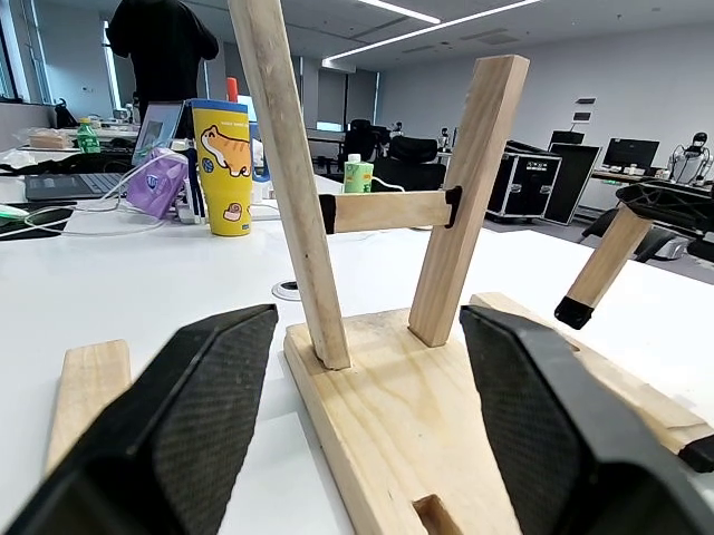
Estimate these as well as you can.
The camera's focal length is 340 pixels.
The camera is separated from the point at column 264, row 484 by 7.1 inches.
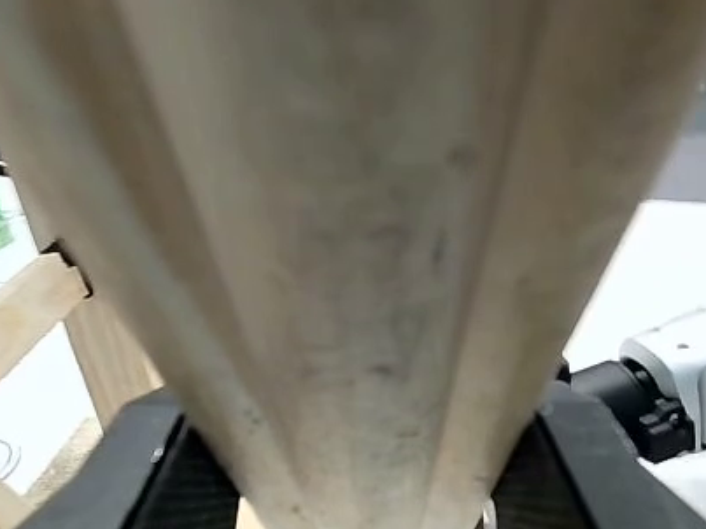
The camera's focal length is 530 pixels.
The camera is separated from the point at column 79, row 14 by 1.5 inches.
